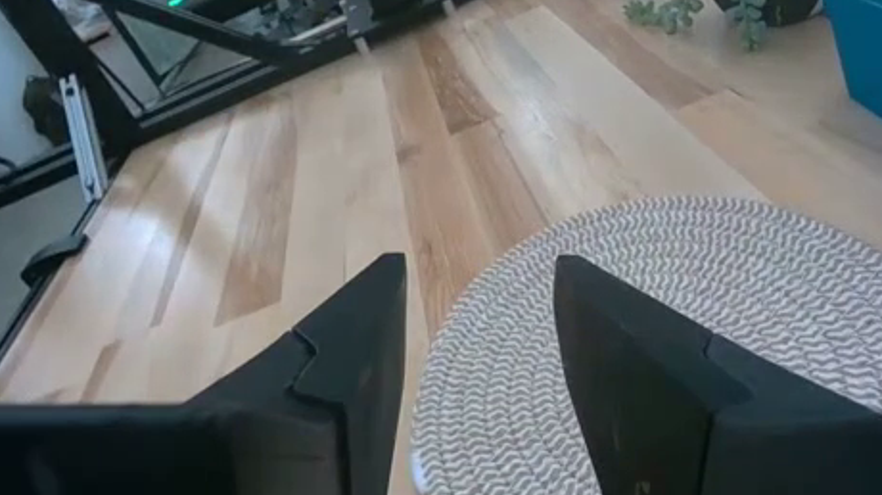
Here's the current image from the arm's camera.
fingertips to the round woven disc along approach axis - 125 millimeters.
